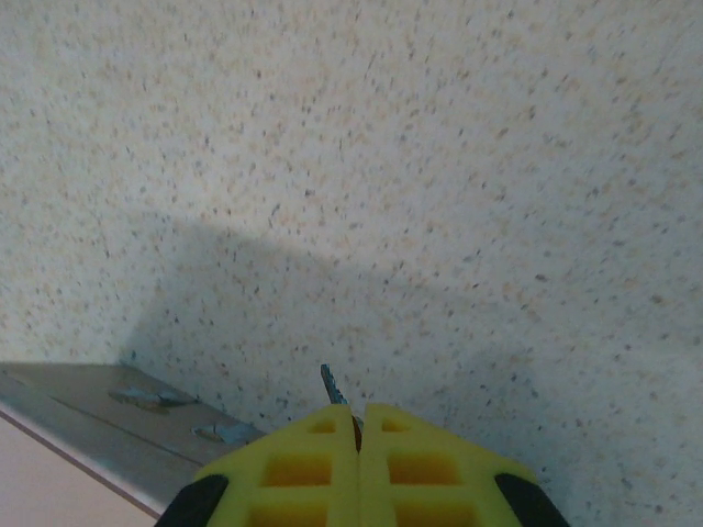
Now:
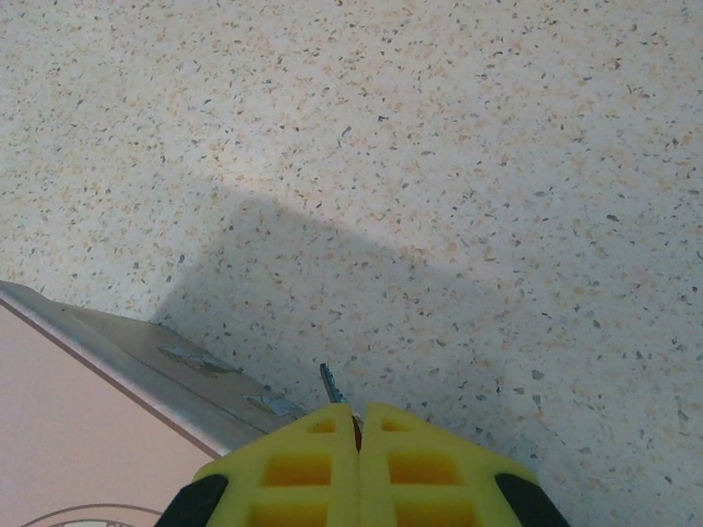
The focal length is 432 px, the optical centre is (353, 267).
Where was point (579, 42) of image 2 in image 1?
[492, 93]
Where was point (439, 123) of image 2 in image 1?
[364, 193]
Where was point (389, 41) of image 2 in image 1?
[309, 110]
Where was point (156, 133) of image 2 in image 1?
[98, 227]
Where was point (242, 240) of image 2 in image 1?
[187, 333]
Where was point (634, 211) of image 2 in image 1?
[561, 269]
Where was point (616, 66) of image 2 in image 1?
[531, 115]
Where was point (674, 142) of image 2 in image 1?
[595, 191]
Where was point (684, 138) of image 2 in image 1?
[604, 187]
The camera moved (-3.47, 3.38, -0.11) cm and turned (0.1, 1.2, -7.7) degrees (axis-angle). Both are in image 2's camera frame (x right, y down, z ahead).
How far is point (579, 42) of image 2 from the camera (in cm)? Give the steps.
Match in image 1: (492, 93)
Lens distortion: small
With the camera's turn undone = (492, 93) rotated by (-0.1, -1.2, 7.7) degrees = (504, 115)
Parallax in x = 504 - 579 = -75 px
Pixels from centre = 504 - 353 = 151 px
Depth = (focal length * move right - pixels from centre * move ahead) / parallax = (432 * (-3.47) - 151 * (-0.11)) / (-75) = (-1499.04 - (-16.61)) / (-75) = -1482.43 / (-75) = 19.8 cm
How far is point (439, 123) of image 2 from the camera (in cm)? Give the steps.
Match in image 1: (364, 193)
Lens distortion: small
With the camera's turn undone = (364, 193) rotated by (-0.1, -1.2, 7.7) degrees = (365, 195)
Parallax in x = 365 - 439 = -74 px
Pixels from centre = 365 - 353 = 12 px
Depth = (focal length * move right - pixels from centre * move ahead) / parallax = (432 * (-3.47) - 12 * (-0.11)) / (-74) = (-1499.04 - (-1.32)) / (-74) = -1497.72 / (-74) = 20.2 cm
